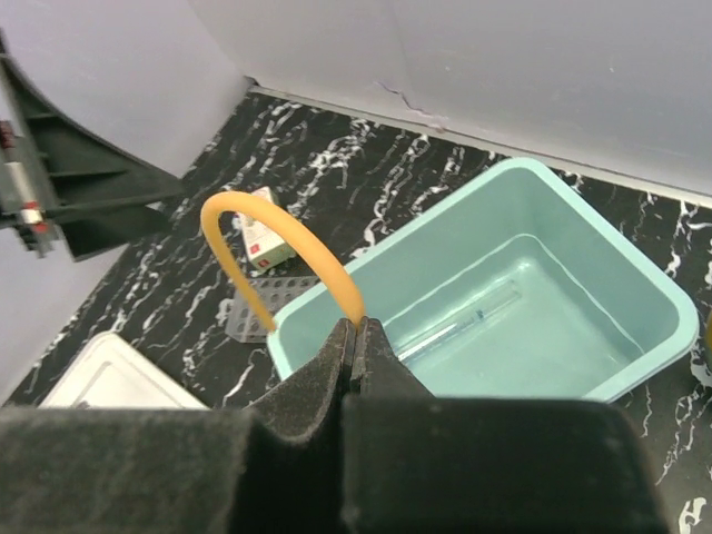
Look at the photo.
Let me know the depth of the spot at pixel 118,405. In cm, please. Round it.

I'd estimate 65cm.

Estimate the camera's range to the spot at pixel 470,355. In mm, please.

About 502mm from the camera.

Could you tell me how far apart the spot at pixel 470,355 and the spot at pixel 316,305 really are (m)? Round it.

0.18m

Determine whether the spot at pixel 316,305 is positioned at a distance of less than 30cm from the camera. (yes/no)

No.

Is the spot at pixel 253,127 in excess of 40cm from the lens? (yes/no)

Yes.

